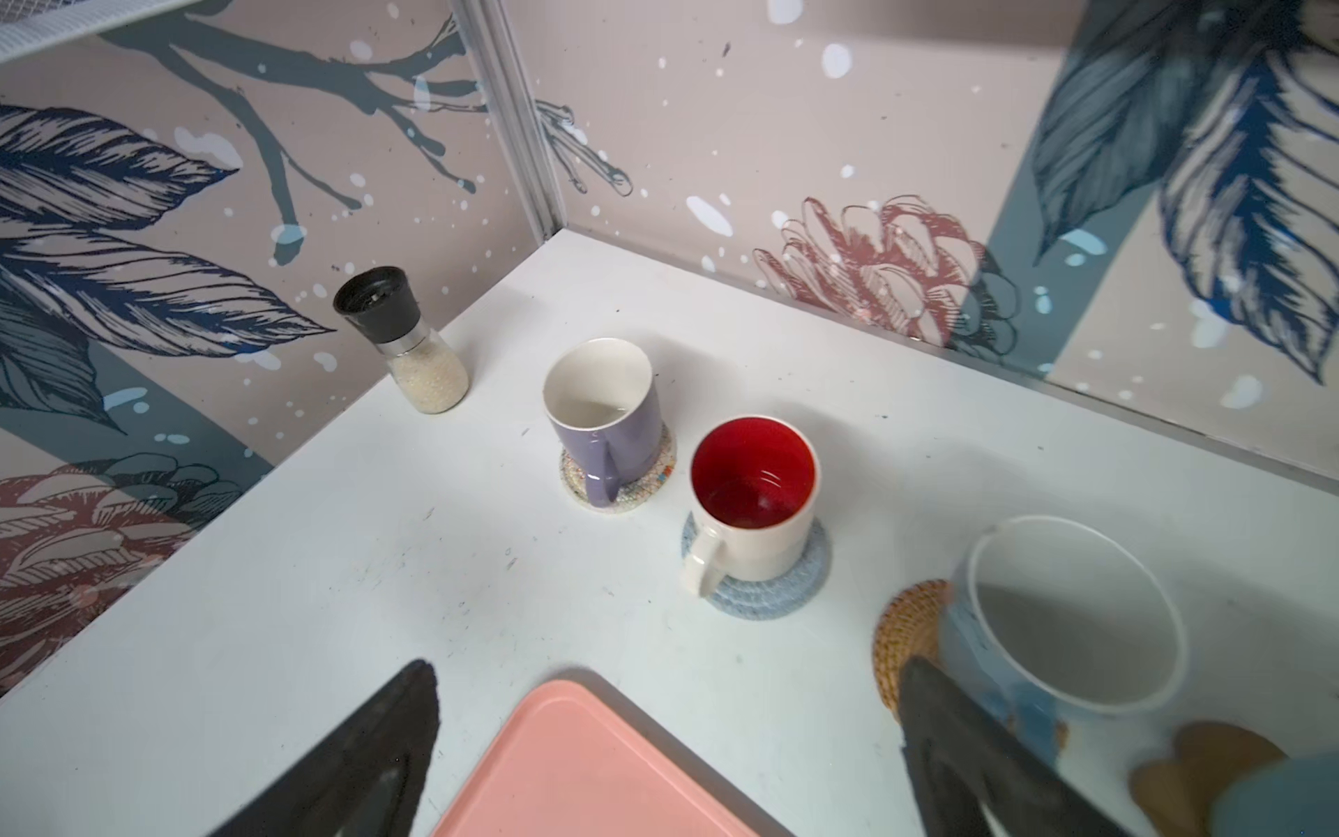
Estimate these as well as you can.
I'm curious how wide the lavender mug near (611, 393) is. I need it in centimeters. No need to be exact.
8 cm.
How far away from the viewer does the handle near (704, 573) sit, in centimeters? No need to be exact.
29 cm.
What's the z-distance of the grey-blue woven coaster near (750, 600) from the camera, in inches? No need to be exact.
13 in.
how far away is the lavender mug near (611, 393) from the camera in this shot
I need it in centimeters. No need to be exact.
41 cm.
